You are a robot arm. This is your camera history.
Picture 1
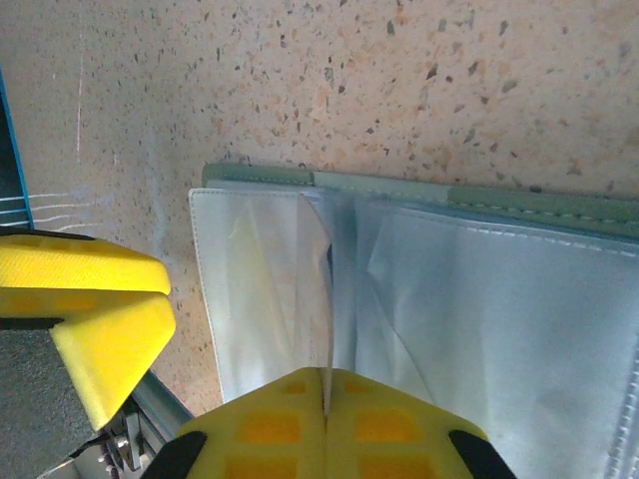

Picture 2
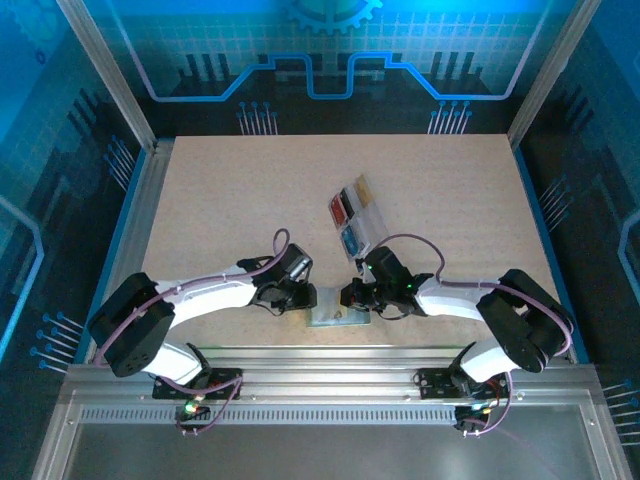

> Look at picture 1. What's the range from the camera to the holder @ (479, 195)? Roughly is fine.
The range from the camera to the holder @ (479, 195) is 81 millimeters.
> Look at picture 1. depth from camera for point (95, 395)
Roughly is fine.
Looking through the camera, point (95, 395) is about 105 millimeters away.
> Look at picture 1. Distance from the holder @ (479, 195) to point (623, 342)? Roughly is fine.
The distance separating point (623, 342) and the holder @ (479, 195) is roughly 36 millimeters.
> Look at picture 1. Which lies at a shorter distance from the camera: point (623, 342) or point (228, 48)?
In the comparison between point (623, 342) and point (228, 48), the closer to the camera is point (623, 342).
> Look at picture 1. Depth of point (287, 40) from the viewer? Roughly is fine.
Point (287, 40) lies at roughly 112 millimeters from the camera.
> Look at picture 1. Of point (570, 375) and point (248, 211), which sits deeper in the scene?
Given point (570, 375) and point (248, 211), the farther one from the lens is point (248, 211).
